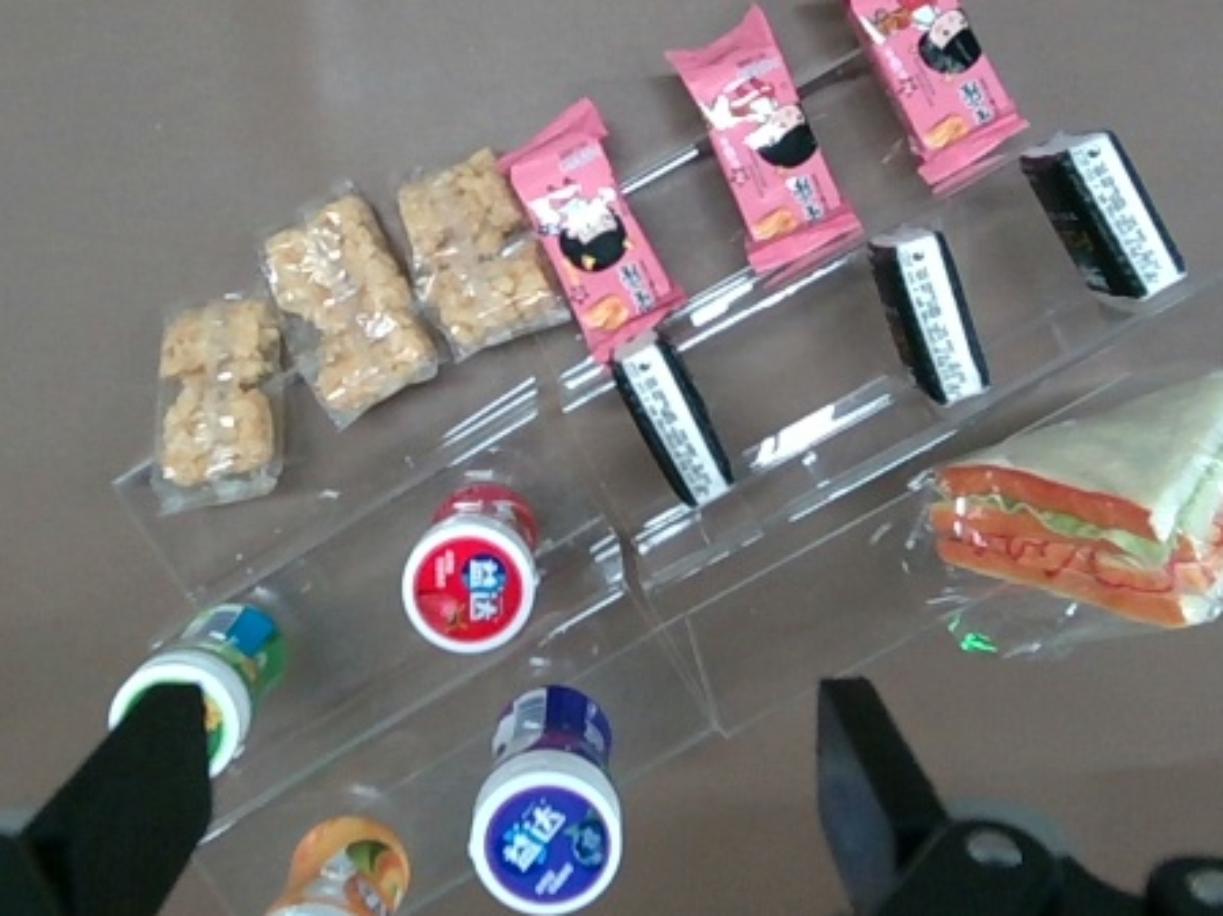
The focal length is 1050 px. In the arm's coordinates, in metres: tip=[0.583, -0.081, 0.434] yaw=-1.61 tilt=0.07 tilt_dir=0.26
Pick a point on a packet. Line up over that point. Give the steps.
Packet: pixel (797, 213)
Going straight down, the gripper lands at: (593, 379)
Gap right in the image ~ 0.106 m
Gap up in the image ~ 0.088 m
Image right, in the arm's axes = (cos(yaw), sin(yaw)) = (cos(-1.61), sin(-1.61)) = (-0.039, -0.999)
Image up, in the arm's axes = (-sin(yaw), cos(yaw)) = (0.999, -0.039)
Move = gap right * image right + gap up * image up = 0.106 * (-0.039, -0.999) + 0.088 * (0.999, -0.039) = (0.084, -0.109) m
New position = tip + move = (0.583, -0.081) + (0.084, -0.109) = (0.667, -0.190) m
Distance to move = sqrt(0.084**2 + (-0.109)**2) = 0.138 m
Lined up before moving (within 0.02 m)? 0.138 >= 0.02, so no
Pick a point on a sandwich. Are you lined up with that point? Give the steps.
Sandwich: pixel (1134, 506)
Going straight down, the gripper lands at: (593, 379)
Gap right in the image ~ 0.187 m
Gap up in the image ~ -0.022 m
Image right, in the arm's axes = (cos(yaw), sin(yaw)) = (cos(-1.61), sin(-1.61)) = (-0.039, -0.999)
Image up, in the arm's axes = (-sin(yaw), cos(yaw)) = (0.999, -0.039)
Move = gap right * image right + gap up * image up = 0.187 * (-0.039, -0.999) + (-0.022) * (0.999, -0.039) = (-0.029, -0.186) m
New position = tip + move = (0.583, -0.081) + (-0.029, -0.186) = (0.554, -0.267) m
Distance to move = sqrt((-0.029)**2 + (-0.186)**2) = 0.188 m
Lined up (within 0.02 m)? 0.188 >= 0.02, so no
